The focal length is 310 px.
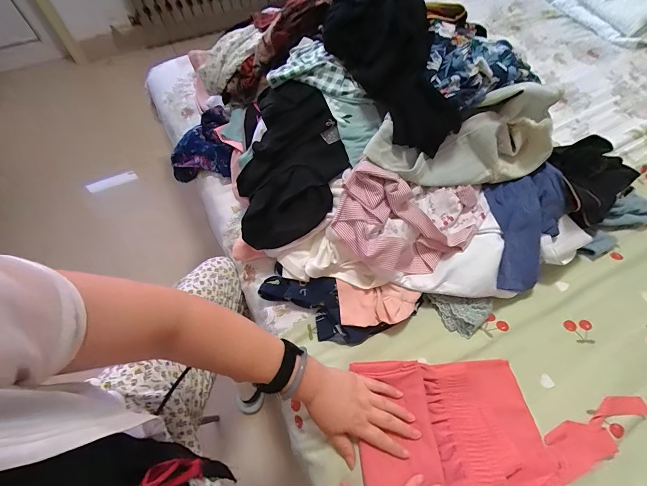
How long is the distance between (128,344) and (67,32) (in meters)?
1.891

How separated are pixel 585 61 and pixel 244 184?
1.189 metres

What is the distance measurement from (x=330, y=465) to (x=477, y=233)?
1.422ft

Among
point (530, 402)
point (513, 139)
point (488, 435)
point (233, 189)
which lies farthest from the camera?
point (233, 189)

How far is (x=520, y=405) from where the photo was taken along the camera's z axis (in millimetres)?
470

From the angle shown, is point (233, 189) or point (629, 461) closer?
point (629, 461)

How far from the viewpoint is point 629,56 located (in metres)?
1.015

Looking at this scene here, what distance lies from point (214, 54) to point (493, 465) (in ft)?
2.944

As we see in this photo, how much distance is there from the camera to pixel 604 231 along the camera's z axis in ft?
2.062

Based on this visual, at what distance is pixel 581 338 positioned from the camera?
52.7 cm

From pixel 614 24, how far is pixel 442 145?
1154mm

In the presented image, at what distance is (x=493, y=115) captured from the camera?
527 millimetres

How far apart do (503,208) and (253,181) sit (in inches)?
17.81

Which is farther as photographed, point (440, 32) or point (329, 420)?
point (440, 32)

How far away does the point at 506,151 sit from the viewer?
54.4 cm

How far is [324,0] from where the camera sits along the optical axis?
25.54 inches

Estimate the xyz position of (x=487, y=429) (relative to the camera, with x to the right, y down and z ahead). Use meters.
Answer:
(0.227, 0.258, 0.431)

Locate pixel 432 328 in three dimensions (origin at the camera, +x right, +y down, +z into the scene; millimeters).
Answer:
(185, 144, 526)

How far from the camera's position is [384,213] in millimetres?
491

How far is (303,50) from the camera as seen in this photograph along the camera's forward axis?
570 millimetres

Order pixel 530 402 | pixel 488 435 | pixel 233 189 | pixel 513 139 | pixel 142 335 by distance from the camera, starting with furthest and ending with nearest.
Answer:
pixel 233 189
pixel 513 139
pixel 530 402
pixel 488 435
pixel 142 335

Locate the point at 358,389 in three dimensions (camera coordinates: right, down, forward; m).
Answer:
(0.052, 0.217, 0.462)

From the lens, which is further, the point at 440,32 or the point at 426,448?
the point at 440,32
